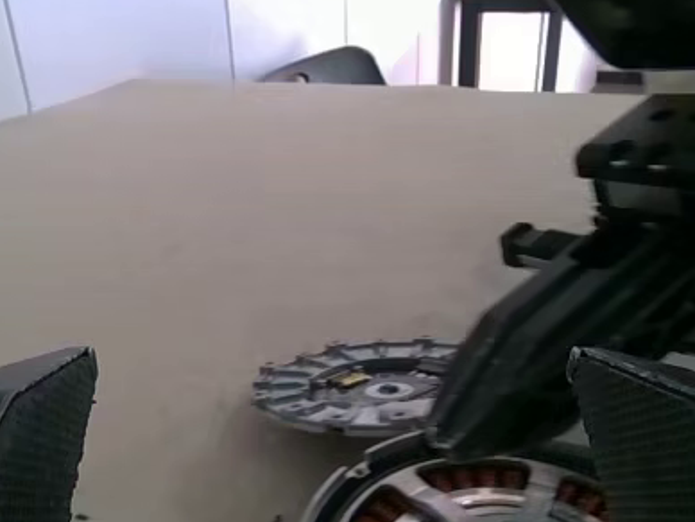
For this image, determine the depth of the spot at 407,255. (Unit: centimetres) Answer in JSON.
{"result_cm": 35.3}

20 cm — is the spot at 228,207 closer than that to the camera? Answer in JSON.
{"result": false}

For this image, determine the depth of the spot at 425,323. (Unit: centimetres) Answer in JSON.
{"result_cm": 28.9}

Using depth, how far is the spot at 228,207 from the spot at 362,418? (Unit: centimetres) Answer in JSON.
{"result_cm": 24.8}

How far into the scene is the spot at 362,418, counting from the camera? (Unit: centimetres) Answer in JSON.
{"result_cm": 20.6}

